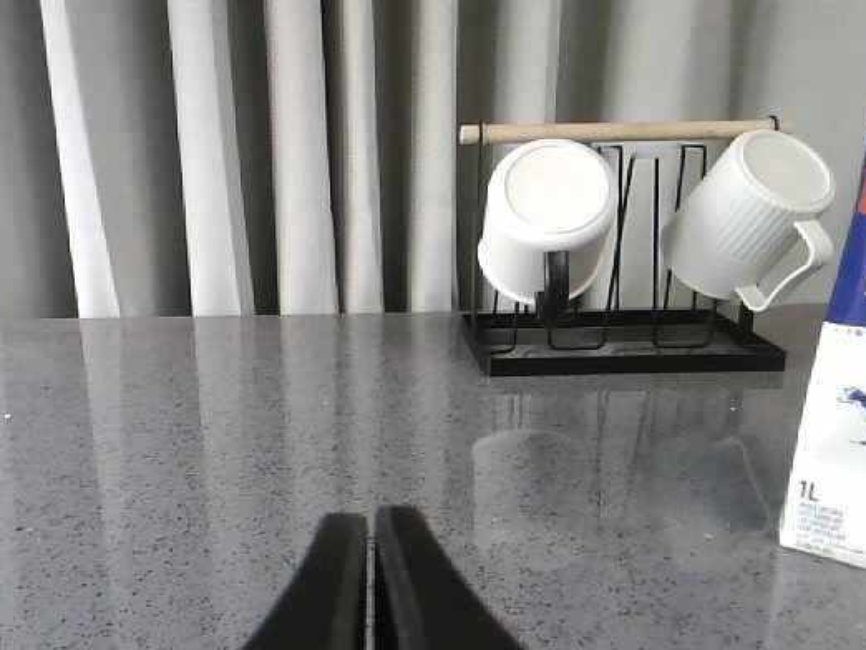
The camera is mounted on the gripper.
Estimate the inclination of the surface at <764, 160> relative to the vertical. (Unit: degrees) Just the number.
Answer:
50
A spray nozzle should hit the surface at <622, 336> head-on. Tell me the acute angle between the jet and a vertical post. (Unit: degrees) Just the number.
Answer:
1
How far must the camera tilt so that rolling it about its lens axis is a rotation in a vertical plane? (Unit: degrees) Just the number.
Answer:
16
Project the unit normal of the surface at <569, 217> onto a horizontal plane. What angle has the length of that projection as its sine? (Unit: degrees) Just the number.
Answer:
54
